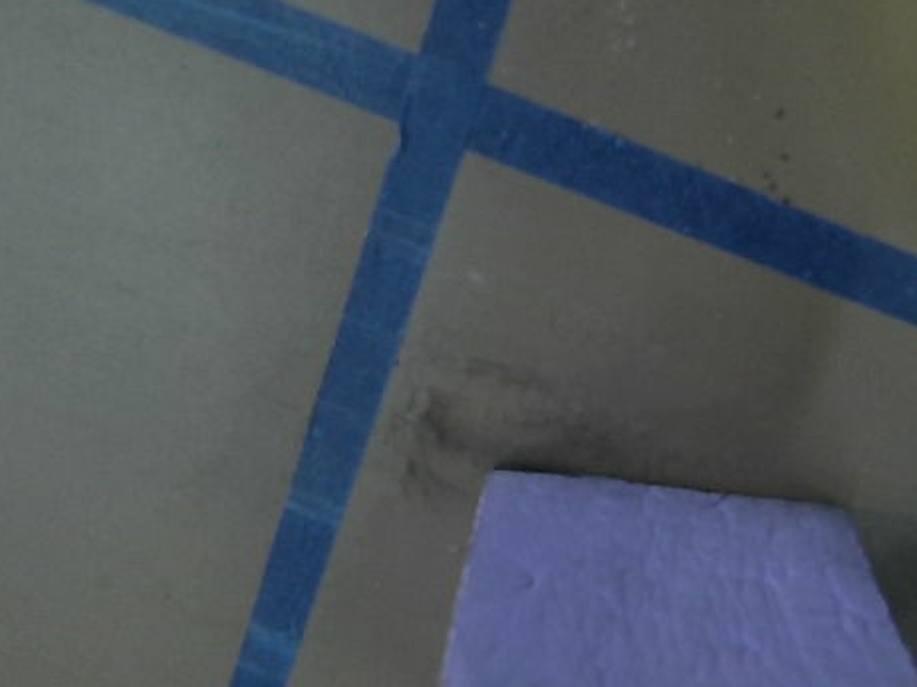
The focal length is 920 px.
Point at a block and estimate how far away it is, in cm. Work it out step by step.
Position in the image: (679, 682)
Edges: (443, 667), (914, 667)
Span in the image = 914 − 443 = 471 px
Actual span ≈ 6.3 cm
Depth = focal length × actual span ÷ span in the image = 920 × 6.3 ÷ 471 = 12.3 cm
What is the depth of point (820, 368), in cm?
15.2
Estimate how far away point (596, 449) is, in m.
0.159
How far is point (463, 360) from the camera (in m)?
0.153
